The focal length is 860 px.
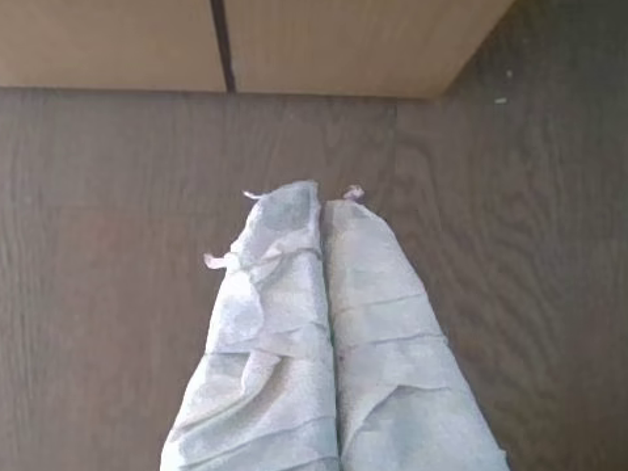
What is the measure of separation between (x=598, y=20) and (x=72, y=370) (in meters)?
0.503

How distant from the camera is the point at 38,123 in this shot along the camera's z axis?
665mm

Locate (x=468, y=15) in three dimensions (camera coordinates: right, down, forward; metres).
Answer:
(0.086, -0.125, 0.497)

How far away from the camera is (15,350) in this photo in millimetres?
650

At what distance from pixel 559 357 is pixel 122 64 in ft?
1.315

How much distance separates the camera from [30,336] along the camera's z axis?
25.64 inches

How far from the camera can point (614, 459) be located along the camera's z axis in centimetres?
68.1

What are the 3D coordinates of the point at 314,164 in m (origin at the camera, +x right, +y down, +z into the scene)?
(-0.002, -0.056, 0.682)

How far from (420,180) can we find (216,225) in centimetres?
16.5

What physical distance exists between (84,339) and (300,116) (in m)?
0.246

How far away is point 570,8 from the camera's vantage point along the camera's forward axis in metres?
0.710

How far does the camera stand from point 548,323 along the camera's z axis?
2.250ft

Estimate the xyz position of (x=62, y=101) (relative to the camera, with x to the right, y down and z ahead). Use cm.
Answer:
(-20.2, -10.7, 66.8)

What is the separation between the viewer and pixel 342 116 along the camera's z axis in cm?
68.8

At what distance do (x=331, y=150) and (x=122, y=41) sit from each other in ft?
0.662

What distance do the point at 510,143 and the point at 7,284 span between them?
0.414 meters

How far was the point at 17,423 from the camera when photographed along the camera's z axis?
2.119ft

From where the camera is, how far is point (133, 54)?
0.573 meters
